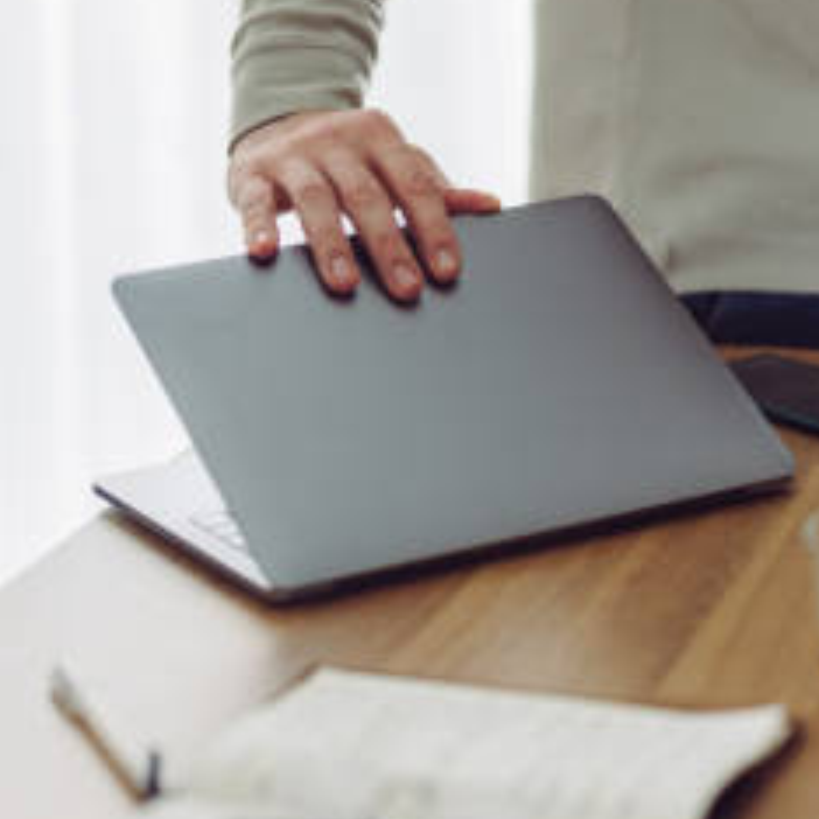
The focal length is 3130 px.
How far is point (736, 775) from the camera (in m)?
1.11
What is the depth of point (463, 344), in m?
1.43
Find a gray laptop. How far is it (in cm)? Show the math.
Pixel: (435, 407)
Opposite edges: (99, 484), (729, 379)
Span in pixels = √((729 − 99)² + (484 − 379)²) = 639 px
Actual span ≈ 28.6 cm
Depth = focal length × actual span ÷ span in pixels = 3130 × 28.6 ÷ 639 = 140.1 cm
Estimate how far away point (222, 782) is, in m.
1.13
